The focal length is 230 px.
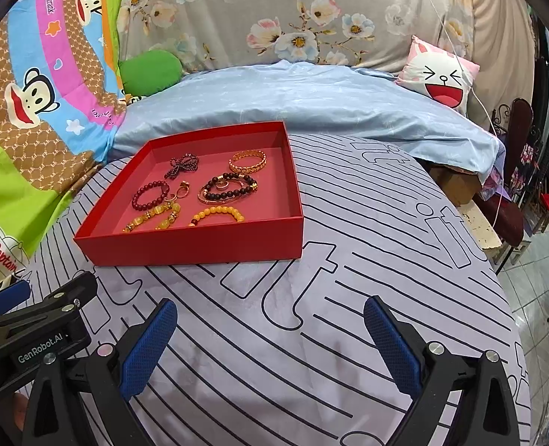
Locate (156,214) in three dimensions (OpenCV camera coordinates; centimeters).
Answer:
(-15.2, -1.3, 27.2)

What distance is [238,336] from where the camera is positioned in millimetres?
161

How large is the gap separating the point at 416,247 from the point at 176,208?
0.278 meters

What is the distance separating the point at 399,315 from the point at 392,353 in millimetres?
108

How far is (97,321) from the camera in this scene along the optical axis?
16.4cm

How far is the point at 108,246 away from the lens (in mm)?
185

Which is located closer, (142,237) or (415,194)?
(142,237)

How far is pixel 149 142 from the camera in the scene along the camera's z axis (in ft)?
1.150

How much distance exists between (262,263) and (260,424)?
137 millimetres

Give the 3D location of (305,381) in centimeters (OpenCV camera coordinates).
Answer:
(2.2, 10.9, 13.3)

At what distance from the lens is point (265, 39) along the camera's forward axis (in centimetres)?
91.3

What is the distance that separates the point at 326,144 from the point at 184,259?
30.4 cm

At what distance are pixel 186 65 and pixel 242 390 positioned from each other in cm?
137.8

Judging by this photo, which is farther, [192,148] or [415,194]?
[192,148]

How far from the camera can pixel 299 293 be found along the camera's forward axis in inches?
7.30

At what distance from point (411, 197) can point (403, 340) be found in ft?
0.826

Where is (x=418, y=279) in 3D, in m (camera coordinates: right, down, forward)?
(0.135, 0.051, 0.182)

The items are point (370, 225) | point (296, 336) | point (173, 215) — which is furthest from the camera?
point (173, 215)

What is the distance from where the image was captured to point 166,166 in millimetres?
367

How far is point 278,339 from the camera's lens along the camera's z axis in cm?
15.8

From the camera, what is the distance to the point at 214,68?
102.4 centimetres

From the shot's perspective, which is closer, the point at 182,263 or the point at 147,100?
the point at 182,263

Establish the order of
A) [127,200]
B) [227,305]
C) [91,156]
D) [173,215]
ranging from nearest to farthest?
[227,305] < [173,215] < [127,200] < [91,156]
